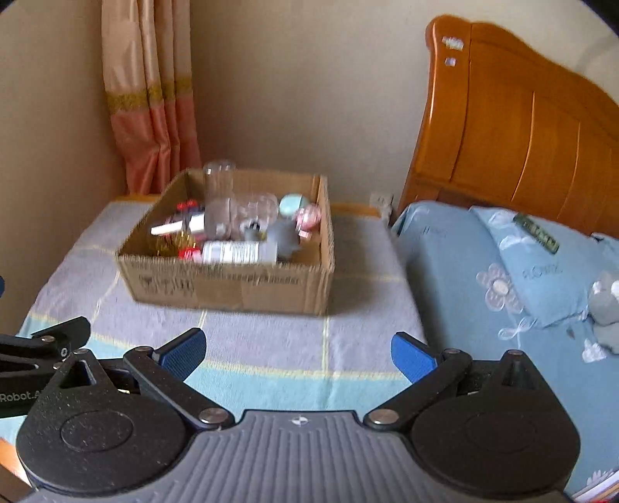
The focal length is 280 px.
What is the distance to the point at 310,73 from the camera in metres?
0.778

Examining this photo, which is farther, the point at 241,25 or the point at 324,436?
the point at 241,25

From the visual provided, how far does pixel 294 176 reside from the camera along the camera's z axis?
48.0 centimetres

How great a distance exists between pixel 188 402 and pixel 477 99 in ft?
3.037

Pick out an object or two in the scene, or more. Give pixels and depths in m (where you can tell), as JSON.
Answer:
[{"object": "wooden headboard", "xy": [522, 136], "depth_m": 0.627}, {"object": "grey plush toy", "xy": [604, 306]}, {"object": "white labelled bottle", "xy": [238, 252], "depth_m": 0.307}, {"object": "open cardboard box", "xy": [228, 288], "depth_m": 0.311}, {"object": "dark remote", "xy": [538, 232], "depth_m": 0.584}]

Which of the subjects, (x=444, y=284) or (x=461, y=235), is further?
(x=461, y=235)

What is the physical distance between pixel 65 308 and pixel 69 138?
48.2 centimetres

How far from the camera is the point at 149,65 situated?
49.7 centimetres

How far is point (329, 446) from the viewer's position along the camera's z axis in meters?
0.048

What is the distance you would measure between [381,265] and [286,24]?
2.657 feet

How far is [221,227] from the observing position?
0.408m

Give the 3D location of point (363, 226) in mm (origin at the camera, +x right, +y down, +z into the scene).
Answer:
(114, -70, 502)

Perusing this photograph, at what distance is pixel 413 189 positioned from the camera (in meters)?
0.806

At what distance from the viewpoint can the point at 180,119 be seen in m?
0.704

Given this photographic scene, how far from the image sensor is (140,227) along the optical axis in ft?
1.111

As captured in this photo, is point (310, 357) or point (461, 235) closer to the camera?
point (310, 357)

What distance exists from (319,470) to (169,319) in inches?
12.74

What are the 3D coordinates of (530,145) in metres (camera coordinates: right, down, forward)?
(0.734, -0.380, 0.633)
